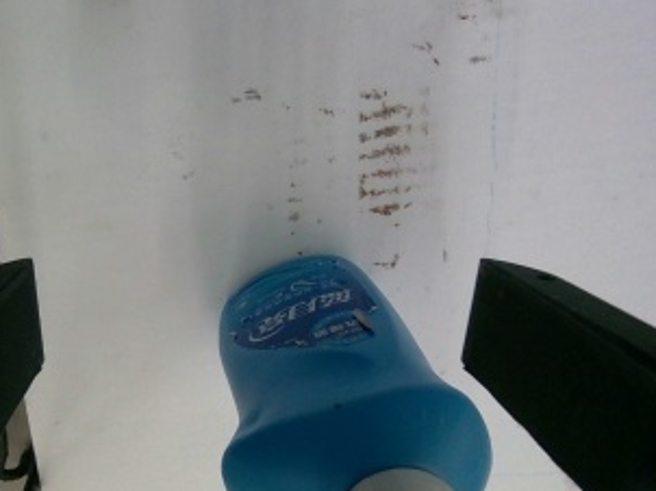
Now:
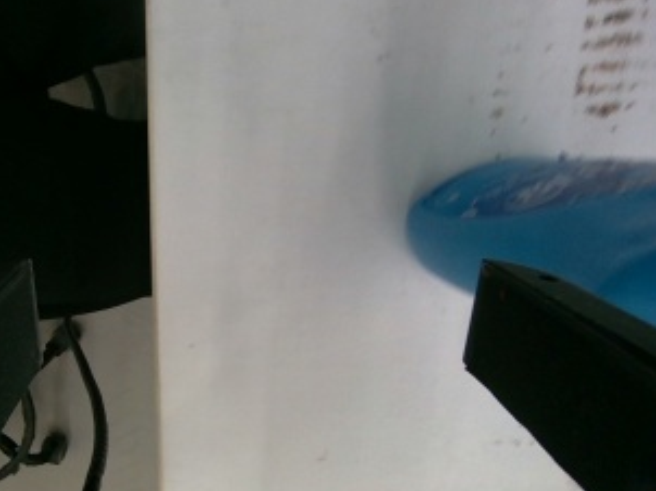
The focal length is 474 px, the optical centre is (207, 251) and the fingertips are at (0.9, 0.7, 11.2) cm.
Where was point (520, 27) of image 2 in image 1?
[303, 144]
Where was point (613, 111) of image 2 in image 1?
[394, 210]
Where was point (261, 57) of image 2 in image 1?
[83, 181]
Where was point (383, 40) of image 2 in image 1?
[185, 161]
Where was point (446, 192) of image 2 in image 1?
[243, 296]
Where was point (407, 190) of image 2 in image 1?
[222, 285]
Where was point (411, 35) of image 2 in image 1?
[210, 156]
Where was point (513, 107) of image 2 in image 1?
[308, 211]
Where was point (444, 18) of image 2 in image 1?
[236, 140]
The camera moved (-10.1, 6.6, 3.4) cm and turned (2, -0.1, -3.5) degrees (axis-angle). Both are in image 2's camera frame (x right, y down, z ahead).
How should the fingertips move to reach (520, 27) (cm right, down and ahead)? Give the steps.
Same point in image 1: (303, 144)
Lens distortion: small
Without the rotation = (303, 144) rotated by (-2, 0.1, 3.5) degrees = (309, 167)
Shift in x = 309 - 520 = -211 px
Pixels from centre = 309 - 207 = 102 px
Depth = (focal length · move right - pixels from centre · move ahead) / shift = (474 · (-10.1) - 102 · 3.4) / (-211) = (-4787.4 - 346.8) / (-211) = -5134.2 / (-211) = 24.3 cm
Right of the camera ≈ 16.2 cm
Down from the camera ≈ -11.7 cm
From the fingertips = (right, down, depth) - fingertips = (16.2, -11.7, 24.3) - (0.9, 0.7, 11.2) = (15.3, -12.4, 13.1) cm
Is that point where the fingertips would close? no
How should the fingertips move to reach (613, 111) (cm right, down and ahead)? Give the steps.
Same point in image 1: (394, 210)
Lens distortion: small
Without the rotation = (394, 210) rotated by (-2, 0.1, 3.5) degrees = (396, 238)
Shift in x = 396 - 613 = -217 px
Pixels from centre = 396 - 207 = 189 px
Depth = (focal length · move right - pixels from centre · move ahead) / shift = (474 · (-10.1) - 189 · 3.4) / (-217) = (-4787.4 - 642.6) / (-217) = -5430 / (-217) = 25.0 cm
Right of the camera ≈ 21.6 cm
Down from the camera ≈ -7.4 cm
From the fingertips = (right, down, depth) - fingertips = (21.6, -7.4, 25.0) - (0.9, 0.7, 11.2) = (20.7, -8.1, 13.8) cm
Is that point where the fingertips would close? no
